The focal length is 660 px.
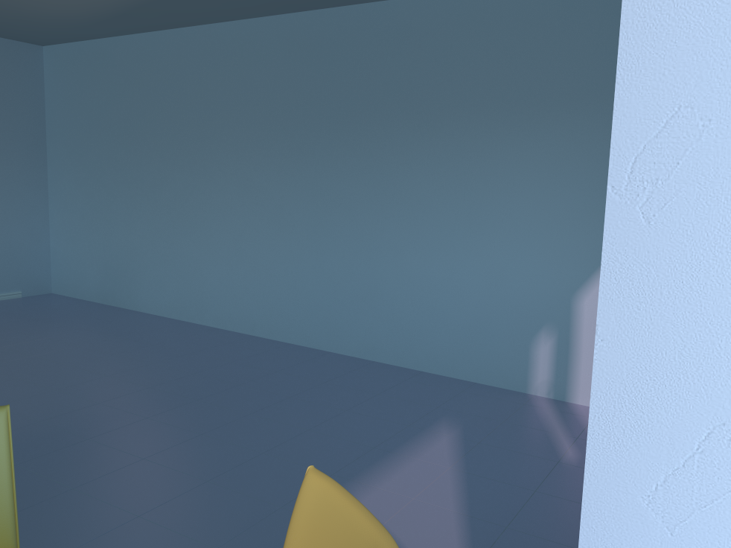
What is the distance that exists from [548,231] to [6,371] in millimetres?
3470

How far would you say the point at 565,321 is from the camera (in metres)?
3.88

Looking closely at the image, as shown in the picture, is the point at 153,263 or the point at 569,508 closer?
the point at 569,508

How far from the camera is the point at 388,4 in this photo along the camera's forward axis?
4.57 metres

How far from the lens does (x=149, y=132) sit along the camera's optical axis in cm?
579

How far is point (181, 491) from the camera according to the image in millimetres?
2639

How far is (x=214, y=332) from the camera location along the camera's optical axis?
5.38 meters

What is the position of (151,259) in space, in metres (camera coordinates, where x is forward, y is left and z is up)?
(5.95, 1.93, 0.13)

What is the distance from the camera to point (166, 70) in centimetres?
567

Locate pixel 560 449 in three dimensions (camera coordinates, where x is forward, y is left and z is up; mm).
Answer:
(3191, -944, -847)

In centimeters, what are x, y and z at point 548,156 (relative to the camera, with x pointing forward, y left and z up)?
(396, -110, 70)

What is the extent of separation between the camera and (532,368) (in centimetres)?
401

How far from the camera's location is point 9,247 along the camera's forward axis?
649 centimetres

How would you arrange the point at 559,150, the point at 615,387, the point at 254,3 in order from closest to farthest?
the point at 615,387 → the point at 559,150 → the point at 254,3

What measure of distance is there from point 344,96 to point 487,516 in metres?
3.17

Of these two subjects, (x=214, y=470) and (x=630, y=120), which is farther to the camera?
(x=214, y=470)

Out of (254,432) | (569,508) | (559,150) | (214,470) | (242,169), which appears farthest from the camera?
(242,169)

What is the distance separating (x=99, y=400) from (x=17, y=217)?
369 cm

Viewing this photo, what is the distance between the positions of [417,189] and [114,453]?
2.47m

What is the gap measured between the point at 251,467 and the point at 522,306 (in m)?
1.95

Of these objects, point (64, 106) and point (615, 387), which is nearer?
point (615, 387)

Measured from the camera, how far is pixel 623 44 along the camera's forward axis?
0.61m

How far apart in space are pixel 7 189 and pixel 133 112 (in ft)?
5.35
